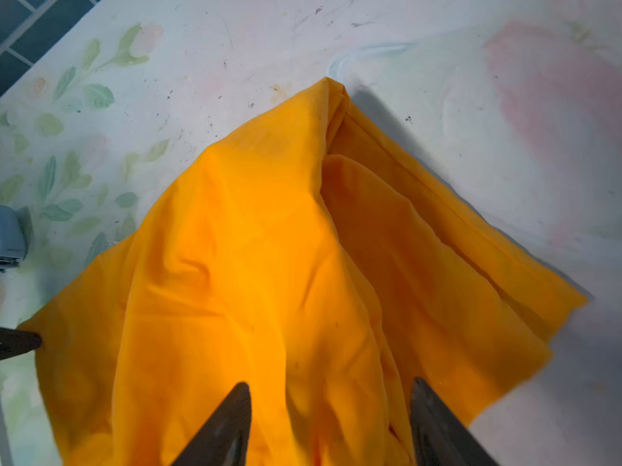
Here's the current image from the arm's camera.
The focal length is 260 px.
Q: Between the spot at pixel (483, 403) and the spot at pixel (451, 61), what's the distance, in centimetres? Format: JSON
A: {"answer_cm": 23}
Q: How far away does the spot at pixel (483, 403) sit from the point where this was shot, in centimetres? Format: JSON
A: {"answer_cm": 15}
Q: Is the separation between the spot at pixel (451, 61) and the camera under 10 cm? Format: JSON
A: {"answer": false}
